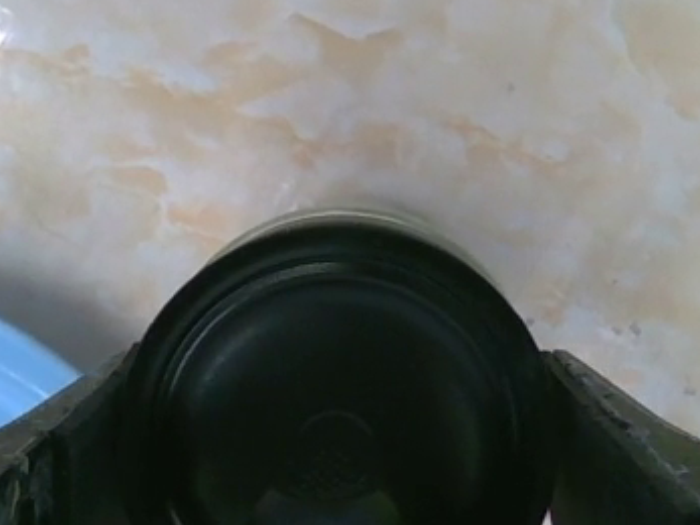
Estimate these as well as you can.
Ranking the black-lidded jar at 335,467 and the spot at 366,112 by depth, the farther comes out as the spot at 366,112.
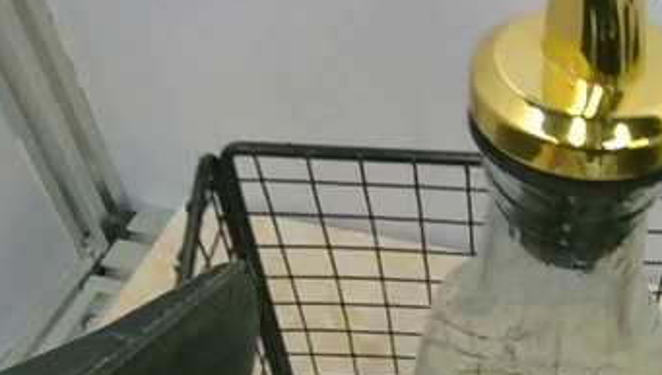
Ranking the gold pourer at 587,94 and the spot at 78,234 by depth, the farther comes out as the spot at 78,234.
